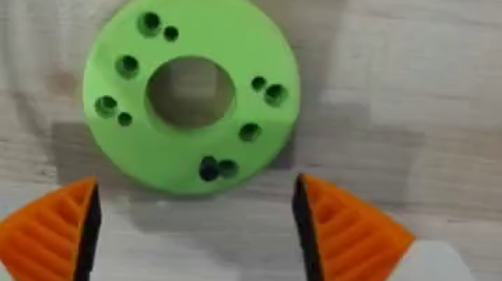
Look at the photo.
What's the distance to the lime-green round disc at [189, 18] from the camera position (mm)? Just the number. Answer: 194
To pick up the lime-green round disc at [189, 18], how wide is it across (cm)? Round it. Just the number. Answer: 9
